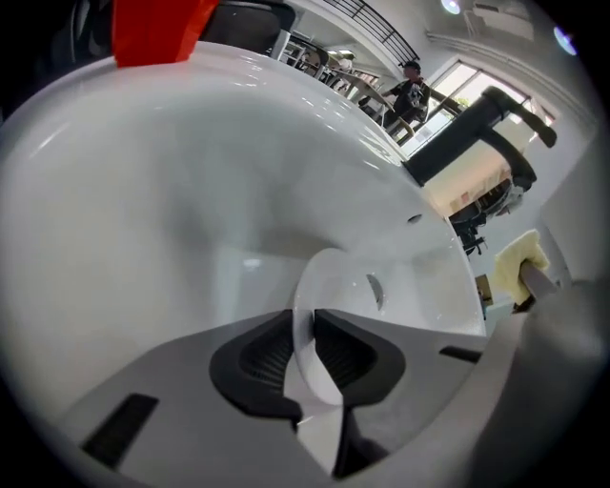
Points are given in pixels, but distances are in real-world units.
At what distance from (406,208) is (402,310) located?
0.588 feet

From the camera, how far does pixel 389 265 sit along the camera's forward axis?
0.796ft

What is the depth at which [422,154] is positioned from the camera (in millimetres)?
136

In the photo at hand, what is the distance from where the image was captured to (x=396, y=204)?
14.8cm

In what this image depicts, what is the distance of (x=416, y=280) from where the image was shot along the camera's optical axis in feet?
0.865

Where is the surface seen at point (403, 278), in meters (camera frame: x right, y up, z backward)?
(0.201, -0.076, -0.247)

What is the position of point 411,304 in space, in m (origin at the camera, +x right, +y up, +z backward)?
(0.210, -0.124, -0.226)

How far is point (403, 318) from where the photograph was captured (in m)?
0.201

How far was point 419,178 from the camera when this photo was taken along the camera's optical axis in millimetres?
150

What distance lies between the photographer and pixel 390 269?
23.9 centimetres

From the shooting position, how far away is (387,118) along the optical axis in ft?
3.807

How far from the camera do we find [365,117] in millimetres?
132

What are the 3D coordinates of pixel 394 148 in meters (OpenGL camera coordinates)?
(0.128, 0.129, -0.161)
